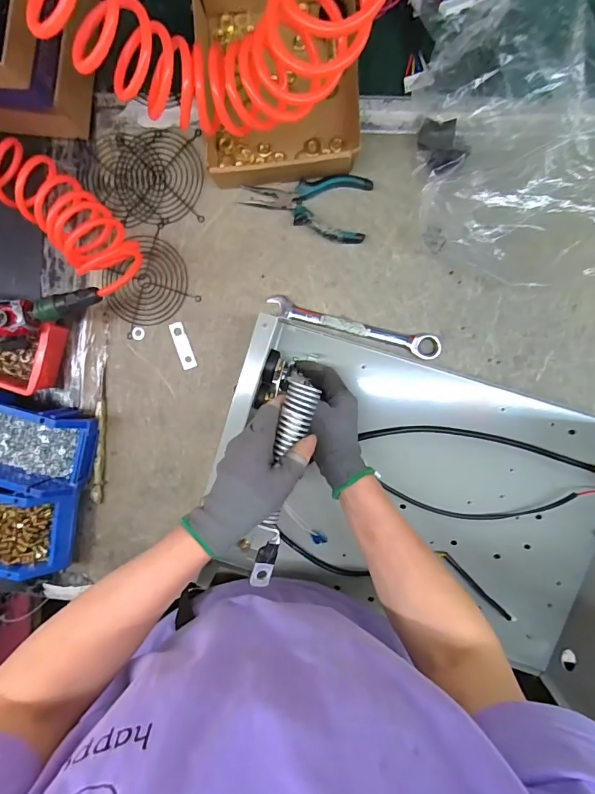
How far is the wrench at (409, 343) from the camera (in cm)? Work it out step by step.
Edge pixels: (267, 303), (441, 348)
Actual span across the view ≈ 22.6 cm
Apparent span = sqrt((441 - 267)^2 + (348 - 303)^2) = 180 px
Focal length ≈ 410 px
Distance from the camera = focal length * actual span / apparent span = 410 * 22.6 / 180 = 51.5 cm
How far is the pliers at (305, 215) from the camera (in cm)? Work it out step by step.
Edge pixels: (241, 203), (373, 185)
Actual span across the view ≈ 16.3 cm
Apparent span = sqrt((373 - 241)^2 + (203 - 185)^2) = 133 px
Distance from the camera = focal length * actual span / apparent span = 410 * 16.3 / 133 = 50.2 cm
